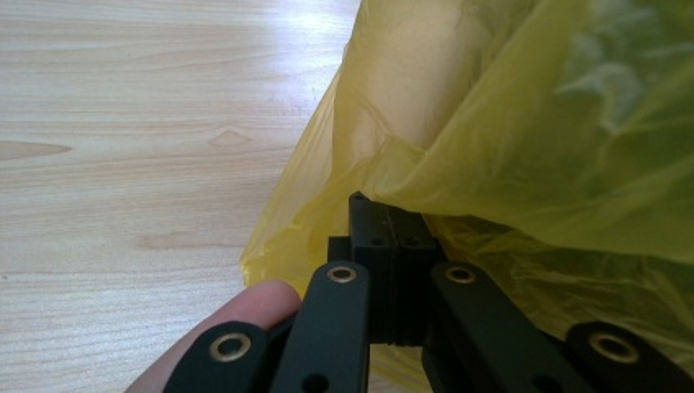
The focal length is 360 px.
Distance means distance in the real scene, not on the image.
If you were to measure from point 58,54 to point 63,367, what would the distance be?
0.173 metres

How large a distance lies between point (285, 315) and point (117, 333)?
0.098 meters

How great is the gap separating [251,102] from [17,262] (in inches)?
5.16

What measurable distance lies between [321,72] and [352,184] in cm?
12.9

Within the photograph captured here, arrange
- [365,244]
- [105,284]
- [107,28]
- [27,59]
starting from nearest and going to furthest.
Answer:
[365,244] → [105,284] → [27,59] → [107,28]

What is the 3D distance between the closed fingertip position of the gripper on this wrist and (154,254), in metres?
0.100

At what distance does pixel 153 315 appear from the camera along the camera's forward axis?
13.7 centimetres

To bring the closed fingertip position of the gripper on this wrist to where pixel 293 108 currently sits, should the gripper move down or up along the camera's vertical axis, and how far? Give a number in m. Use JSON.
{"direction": "up", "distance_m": 0.061}

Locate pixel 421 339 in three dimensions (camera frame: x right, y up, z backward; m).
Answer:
(0.017, -0.033, -0.082)

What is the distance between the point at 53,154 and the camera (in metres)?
0.166

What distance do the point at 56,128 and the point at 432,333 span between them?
200 mm

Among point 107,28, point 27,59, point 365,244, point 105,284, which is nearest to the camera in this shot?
point 365,244

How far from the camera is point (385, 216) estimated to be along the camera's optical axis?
0.315ft

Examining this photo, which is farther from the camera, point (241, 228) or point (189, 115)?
point (189, 115)

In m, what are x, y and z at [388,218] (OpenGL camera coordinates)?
(0.011, -0.006, -0.095)

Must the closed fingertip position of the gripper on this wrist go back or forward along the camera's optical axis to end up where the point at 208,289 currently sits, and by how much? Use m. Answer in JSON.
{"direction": "forward", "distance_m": 0.034}

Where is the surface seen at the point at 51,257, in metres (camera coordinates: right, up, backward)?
(-0.119, -0.025, -0.141)

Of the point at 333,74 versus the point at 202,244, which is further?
the point at 333,74

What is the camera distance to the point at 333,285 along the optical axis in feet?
0.229

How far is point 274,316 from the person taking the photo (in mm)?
70

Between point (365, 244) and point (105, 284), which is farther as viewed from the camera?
point (105, 284)

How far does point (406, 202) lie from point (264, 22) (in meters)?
0.220

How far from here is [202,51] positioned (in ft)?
0.743

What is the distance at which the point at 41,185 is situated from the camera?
0.157 meters

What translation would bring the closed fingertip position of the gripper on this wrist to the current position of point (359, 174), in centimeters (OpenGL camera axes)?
(-0.5, 1.6, -2.2)

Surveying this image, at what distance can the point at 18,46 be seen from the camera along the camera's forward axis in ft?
0.650

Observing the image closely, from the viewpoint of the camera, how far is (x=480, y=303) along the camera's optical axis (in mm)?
64
